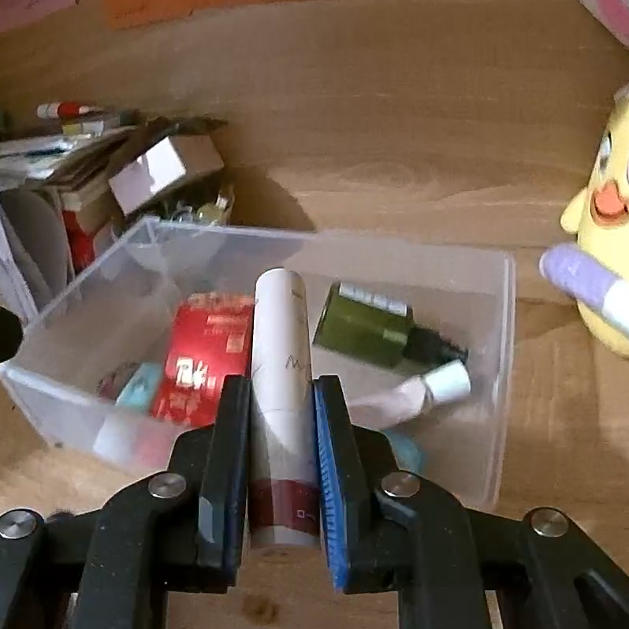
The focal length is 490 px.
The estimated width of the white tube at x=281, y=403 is 13 millimetres.
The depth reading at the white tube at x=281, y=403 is 103 millimetres.
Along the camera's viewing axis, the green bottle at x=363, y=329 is 276 millimetres out.
